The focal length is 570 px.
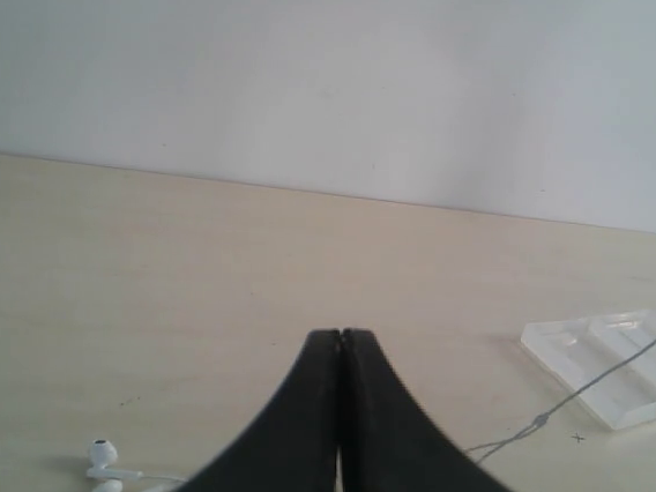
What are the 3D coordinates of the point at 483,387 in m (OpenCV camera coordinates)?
(0.122, 0.110, 0.450)

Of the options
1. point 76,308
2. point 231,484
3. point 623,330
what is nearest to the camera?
point 231,484

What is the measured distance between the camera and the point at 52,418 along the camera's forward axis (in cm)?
34.8

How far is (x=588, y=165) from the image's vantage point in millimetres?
762

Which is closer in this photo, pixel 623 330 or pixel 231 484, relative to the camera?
pixel 231 484

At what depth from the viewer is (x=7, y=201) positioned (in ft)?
1.81

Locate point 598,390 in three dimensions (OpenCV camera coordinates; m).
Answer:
(0.223, 0.119, 0.474)

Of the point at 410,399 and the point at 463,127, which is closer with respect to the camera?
the point at 410,399

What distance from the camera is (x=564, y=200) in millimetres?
789

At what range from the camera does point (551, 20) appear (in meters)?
0.64

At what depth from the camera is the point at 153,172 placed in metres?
0.67

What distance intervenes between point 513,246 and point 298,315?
33.0 cm

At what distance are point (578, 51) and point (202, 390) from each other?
577 mm

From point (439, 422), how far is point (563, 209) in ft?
1.63

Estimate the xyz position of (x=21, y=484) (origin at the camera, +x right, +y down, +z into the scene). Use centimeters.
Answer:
(-15.9, 12.4, 30.9)

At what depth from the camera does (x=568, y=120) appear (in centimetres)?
71.9

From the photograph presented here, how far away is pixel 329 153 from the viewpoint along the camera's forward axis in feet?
2.27

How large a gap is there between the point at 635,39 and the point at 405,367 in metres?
0.51

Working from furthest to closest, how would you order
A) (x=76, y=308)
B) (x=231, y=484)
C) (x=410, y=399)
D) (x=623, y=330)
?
(x=623, y=330) → (x=76, y=308) → (x=410, y=399) → (x=231, y=484)

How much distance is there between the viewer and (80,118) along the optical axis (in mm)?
622

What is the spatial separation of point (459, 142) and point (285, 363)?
1.339ft

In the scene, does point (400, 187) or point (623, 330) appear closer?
point (623, 330)

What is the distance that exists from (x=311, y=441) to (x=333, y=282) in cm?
46.3
